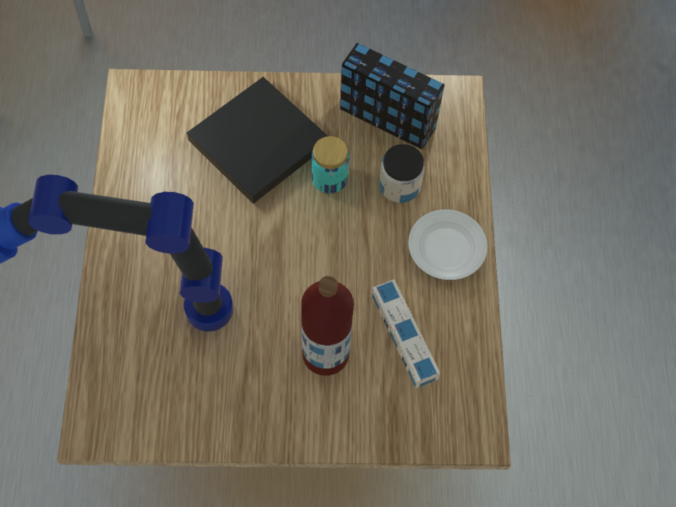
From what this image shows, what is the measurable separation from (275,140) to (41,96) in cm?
113.6

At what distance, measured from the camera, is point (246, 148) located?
202.2 centimetres

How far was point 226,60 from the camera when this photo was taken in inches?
116.10

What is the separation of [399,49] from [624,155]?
72.7 cm

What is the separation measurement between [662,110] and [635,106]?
0.079m

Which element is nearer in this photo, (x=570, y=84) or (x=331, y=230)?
(x=331, y=230)

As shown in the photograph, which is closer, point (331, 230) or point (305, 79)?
point (331, 230)

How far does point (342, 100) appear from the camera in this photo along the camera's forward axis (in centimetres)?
207.1

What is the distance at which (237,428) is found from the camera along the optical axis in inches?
70.64

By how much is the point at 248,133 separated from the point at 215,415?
0.587 metres

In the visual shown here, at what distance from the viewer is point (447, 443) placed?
5.879ft

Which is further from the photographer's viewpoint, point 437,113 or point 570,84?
point 570,84

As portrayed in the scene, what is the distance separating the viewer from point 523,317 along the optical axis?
2606 millimetres

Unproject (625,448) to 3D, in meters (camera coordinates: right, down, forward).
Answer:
(0.710, 0.480, 2.457)

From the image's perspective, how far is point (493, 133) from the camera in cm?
285.7

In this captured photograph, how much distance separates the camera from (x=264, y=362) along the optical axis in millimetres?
1851

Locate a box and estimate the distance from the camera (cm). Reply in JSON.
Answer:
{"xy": [257, 139], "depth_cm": 203.3}

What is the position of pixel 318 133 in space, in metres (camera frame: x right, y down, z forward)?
(-0.039, -0.245, 2.042)
